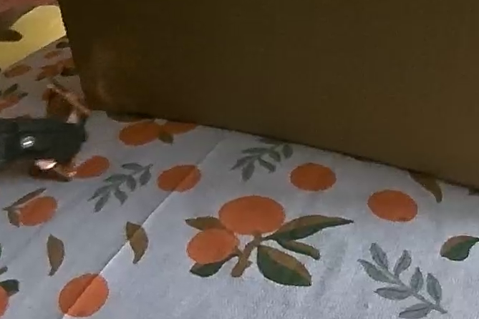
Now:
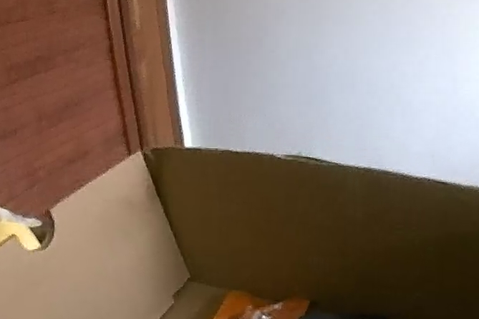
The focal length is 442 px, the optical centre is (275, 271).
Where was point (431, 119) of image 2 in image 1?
out of view
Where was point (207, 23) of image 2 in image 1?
out of view
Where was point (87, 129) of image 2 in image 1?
out of view
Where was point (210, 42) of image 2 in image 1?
out of view
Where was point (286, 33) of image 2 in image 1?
out of view
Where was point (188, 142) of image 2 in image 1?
hidden
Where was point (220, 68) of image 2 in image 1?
out of view
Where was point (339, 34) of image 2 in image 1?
out of view
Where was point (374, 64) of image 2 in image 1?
out of view
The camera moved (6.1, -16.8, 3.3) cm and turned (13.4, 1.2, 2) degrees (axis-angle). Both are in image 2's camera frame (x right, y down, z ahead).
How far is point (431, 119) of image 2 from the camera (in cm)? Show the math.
In image 1: out of view, so can't triangulate
Depth ≈ 170.6 cm
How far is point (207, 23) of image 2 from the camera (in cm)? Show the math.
In image 1: out of view, so can't triangulate
Depth ≈ 182.7 cm
